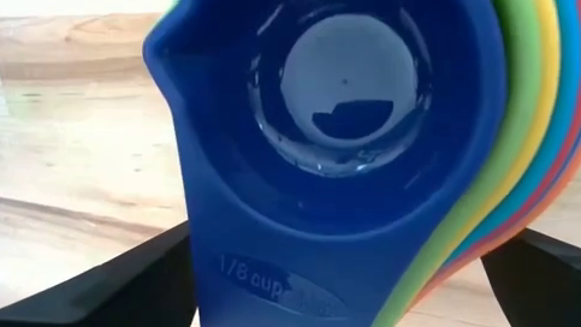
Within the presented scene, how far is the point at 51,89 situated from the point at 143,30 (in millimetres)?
63

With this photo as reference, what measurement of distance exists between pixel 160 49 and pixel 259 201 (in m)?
0.033

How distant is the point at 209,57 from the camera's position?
0.079 m

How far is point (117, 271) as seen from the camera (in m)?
0.074

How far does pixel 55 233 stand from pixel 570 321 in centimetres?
22.9

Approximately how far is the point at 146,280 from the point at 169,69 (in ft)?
0.128

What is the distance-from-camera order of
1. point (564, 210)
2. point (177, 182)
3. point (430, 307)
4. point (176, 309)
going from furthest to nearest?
point (177, 182) → point (430, 307) → point (564, 210) → point (176, 309)

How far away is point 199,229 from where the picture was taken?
7.9 cm

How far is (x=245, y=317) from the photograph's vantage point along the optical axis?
0.269ft

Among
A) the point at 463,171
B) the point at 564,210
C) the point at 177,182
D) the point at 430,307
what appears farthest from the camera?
the point at 177,182

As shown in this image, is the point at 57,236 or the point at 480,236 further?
the point at 57,236

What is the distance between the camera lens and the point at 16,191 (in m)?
0.218

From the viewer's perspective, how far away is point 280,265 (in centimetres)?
7.5

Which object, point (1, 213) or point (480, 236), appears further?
point (1, 213)

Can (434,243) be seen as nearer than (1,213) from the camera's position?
Yes

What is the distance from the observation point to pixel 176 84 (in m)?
0.072

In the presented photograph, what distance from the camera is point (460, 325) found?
0.140 metres

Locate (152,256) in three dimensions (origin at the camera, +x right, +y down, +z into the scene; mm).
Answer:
(-28, 19, 80)

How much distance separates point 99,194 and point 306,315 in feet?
0.495

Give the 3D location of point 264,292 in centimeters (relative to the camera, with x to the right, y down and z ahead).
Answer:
(-0.5, 2.6, 7.8)

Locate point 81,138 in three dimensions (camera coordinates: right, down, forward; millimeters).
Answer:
(-97, -11, 187)

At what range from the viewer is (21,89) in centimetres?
19.3

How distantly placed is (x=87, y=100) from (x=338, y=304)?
15.4cm
